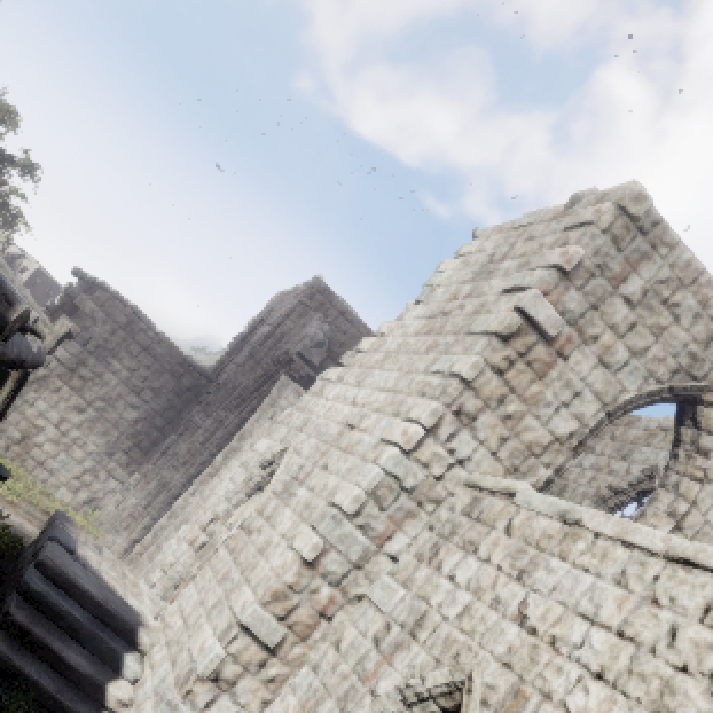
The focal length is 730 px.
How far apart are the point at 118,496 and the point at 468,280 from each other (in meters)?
13.3

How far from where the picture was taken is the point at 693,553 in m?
6.93

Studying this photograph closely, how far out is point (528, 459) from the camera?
11.0 m

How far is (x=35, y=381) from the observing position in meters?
21.8

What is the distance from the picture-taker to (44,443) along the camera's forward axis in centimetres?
2189

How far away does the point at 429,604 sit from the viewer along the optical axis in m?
9.04

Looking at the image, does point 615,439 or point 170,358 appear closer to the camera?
point 615,439

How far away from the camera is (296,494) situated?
1177 centimetres

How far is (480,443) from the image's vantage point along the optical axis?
10738 mm

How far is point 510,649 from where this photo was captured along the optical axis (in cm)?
753

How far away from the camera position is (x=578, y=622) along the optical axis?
7.22 meters

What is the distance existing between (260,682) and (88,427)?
48.5 ft

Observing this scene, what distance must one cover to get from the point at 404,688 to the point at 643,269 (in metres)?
6.93

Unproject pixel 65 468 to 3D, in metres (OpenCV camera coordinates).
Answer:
(-9.35, 3.63, 22.09)

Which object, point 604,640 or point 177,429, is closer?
point 604,640

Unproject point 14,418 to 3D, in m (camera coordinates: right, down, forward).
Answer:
(-10.78, 1.96, 21.60)

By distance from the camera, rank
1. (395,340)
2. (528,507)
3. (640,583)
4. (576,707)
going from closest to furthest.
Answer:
(576,707), (640,583), (528,507), (395,340)

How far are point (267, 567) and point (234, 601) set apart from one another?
0.68m

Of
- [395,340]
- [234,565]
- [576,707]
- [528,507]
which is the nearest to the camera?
[576,707]

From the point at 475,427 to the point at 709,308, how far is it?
4008mm

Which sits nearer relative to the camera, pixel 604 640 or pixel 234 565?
pixel 604 640

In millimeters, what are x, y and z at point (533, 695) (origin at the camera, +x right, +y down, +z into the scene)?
(1591, 3162, 6877)

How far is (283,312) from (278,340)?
1.02 m
